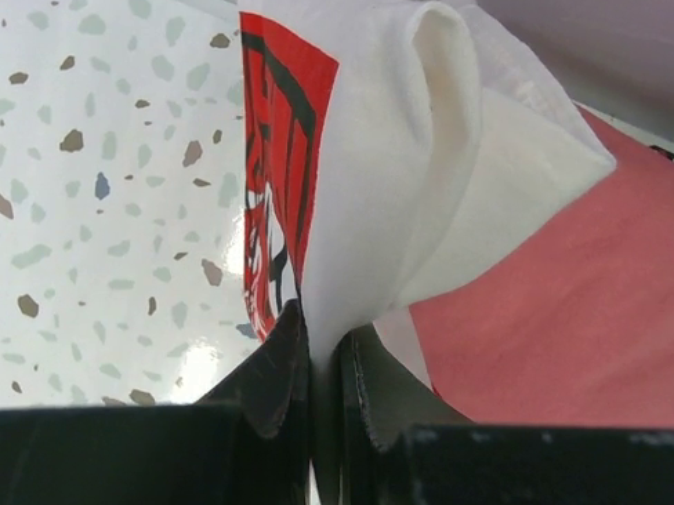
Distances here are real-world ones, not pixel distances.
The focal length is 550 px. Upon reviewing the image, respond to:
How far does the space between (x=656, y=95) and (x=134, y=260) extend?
0.380 meters

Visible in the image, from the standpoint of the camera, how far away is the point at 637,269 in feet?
0.985

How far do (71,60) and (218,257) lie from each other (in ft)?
0.585

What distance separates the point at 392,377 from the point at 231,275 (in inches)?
13.08

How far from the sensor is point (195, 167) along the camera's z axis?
40.1 centimetres

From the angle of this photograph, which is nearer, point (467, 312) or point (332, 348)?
point (332, 348)

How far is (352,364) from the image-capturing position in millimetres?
97

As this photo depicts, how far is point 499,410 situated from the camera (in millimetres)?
325

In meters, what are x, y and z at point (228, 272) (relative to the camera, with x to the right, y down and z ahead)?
(-0.082, 0.015, 0.412)

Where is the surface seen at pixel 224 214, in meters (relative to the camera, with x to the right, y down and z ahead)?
(-0.084, -0.028, 0.406)

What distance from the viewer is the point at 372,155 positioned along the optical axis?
11.5 centimetres

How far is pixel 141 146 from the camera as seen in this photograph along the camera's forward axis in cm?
39.8

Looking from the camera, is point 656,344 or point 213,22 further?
point 213,22

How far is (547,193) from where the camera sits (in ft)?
0.445

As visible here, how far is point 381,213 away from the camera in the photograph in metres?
0.117

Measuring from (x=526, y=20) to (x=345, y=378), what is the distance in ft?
0.932

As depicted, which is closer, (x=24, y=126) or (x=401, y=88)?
(x=401, y=88)

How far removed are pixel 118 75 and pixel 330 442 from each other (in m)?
0.363

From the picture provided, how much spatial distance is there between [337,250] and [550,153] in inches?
2.30

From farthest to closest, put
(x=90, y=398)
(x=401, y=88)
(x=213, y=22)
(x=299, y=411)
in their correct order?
(x=90, y=398), (x=213, y=22), (x=401, y=88), (x=299, y=411)

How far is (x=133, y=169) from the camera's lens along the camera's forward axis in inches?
15.75

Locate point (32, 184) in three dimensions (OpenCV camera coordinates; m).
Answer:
(-0.228, -0.051, 0.400)

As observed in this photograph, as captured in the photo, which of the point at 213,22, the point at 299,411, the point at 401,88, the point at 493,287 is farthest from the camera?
the point at 213,22
